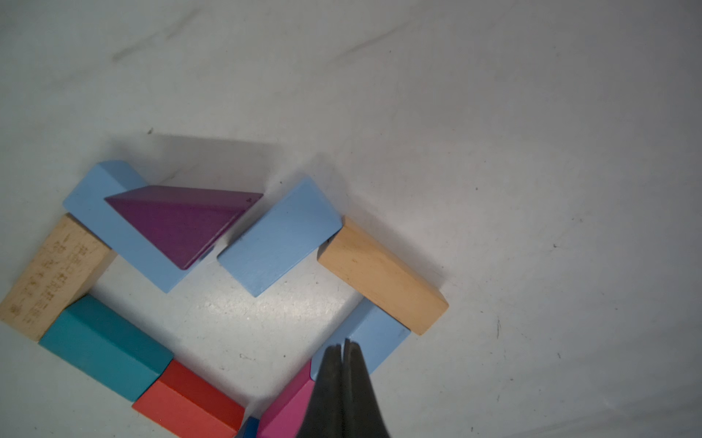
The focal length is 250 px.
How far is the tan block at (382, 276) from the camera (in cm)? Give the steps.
True span ≈ 7.6 cm
Edges: (331, 239), (439, 318)
Span in the image = √((439 − 331)² + (318 − 239)²) = 134 px
Depth = focal length × true span ÷ span in the image = 250 × 7.6 ÷ 134 = 14.2 cm
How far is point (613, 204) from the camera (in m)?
0.14
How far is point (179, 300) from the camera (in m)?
0.14
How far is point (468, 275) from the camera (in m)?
0.15
